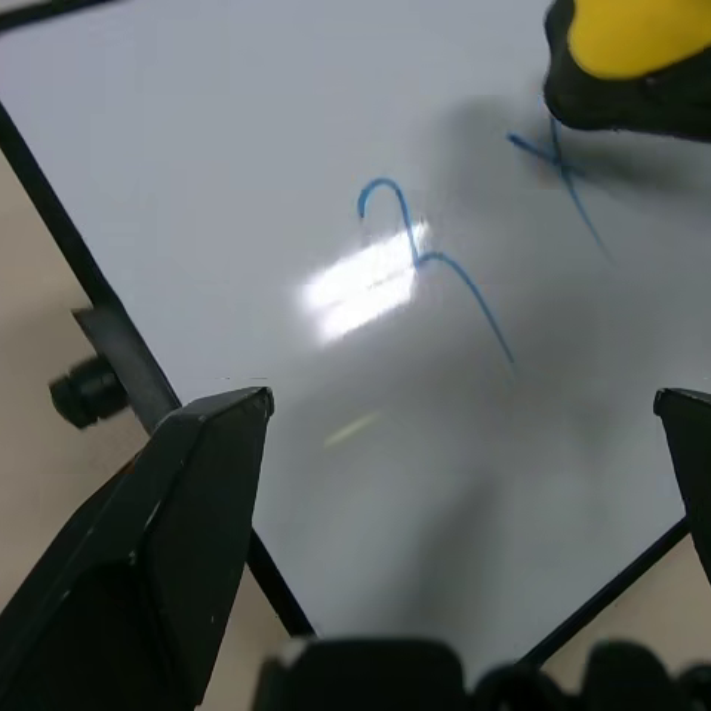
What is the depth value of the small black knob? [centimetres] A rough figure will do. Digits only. 12
